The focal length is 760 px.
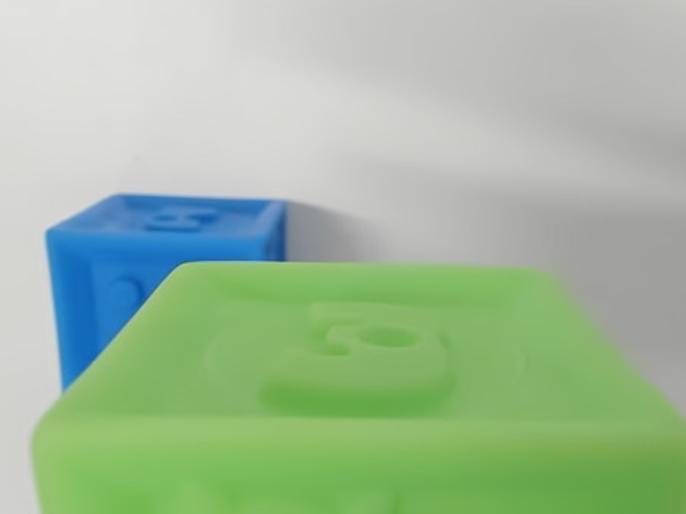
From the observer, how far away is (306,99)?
233mm

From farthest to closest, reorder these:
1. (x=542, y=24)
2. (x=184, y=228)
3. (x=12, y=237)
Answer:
1. (x=12, y=237)
2. (x=542, y=24)
3. (x=184, y=228)

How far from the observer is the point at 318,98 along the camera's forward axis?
9.16 inches

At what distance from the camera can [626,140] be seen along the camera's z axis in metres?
0.230

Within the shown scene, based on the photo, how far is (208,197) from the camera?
0.241 m

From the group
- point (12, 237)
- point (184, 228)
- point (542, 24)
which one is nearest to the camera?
point (184, 228)

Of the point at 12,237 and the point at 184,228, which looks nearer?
the point at 184,228

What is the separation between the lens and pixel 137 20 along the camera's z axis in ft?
0.757

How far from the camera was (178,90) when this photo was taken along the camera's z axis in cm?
23.5

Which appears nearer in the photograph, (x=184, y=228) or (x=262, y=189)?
(x=184, y=228)

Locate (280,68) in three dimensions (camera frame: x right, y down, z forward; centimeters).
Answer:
(-1.8, -5.6, 23.1)

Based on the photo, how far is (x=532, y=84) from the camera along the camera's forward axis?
228 mm

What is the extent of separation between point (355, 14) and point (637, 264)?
0.116 m

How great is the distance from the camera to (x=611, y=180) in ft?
0.765

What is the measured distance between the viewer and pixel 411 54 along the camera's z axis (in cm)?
22.8

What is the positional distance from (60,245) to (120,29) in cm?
7.4

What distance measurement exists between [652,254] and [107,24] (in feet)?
0.591

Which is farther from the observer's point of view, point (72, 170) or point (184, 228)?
point (72, 170)

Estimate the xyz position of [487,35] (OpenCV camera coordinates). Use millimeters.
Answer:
(43, -65, 226)

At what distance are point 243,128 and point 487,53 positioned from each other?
7.7cm

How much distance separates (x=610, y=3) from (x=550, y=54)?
0.021 m

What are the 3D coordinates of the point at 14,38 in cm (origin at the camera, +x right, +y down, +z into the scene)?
(-9.7, -6.4, 23.4)

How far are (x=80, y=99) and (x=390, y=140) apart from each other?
0.094 meters
